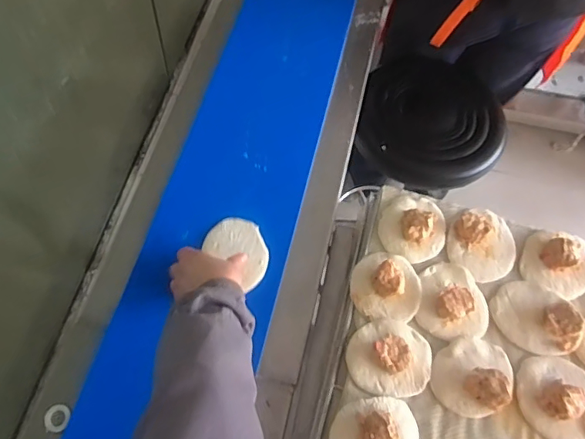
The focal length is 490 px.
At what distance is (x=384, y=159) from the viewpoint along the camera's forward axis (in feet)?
3.344

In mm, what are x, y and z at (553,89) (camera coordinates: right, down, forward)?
(905, -456, 1815)

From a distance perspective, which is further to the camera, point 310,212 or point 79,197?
point 79,197

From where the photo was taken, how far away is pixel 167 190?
727mm

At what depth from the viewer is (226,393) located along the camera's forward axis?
39.3cm

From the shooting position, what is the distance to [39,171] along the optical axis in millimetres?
1122

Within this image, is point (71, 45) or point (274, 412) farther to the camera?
point (71, 45)

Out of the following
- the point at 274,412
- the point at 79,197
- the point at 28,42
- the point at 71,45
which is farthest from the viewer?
the point at 79,197

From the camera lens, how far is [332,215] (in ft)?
2.420

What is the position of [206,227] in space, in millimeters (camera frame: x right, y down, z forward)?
(-124, 12, 704)

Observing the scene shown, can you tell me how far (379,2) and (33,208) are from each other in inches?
34.99

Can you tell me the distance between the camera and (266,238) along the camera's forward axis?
70.2cm

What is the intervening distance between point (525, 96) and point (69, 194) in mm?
1535

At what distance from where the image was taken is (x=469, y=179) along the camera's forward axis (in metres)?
1.077

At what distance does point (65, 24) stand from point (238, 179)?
40.4cm

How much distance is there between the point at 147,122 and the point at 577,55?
1.544 m

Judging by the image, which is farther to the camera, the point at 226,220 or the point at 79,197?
the point at 79,197

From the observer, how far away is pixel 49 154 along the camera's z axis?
1.125m

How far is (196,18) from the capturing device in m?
1.459

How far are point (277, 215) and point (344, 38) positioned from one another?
0.371m

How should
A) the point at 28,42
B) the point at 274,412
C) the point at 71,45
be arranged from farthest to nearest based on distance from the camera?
the point at 71,45, the point at 28,42, the point at 274,412

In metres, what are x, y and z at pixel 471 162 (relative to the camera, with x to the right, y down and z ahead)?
(0.376, -0.121, 1.084)

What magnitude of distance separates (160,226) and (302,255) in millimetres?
207
